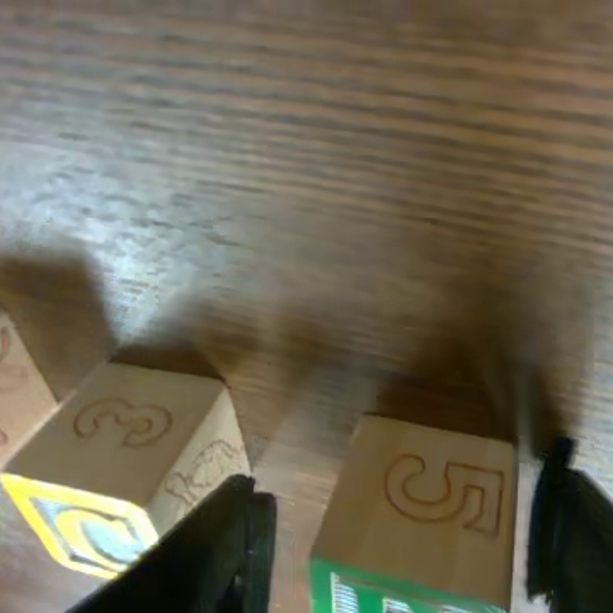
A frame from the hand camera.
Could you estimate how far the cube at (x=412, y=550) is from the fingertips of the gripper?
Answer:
0.6 in from the fingertips.
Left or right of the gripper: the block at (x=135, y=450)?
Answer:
Left, I think.
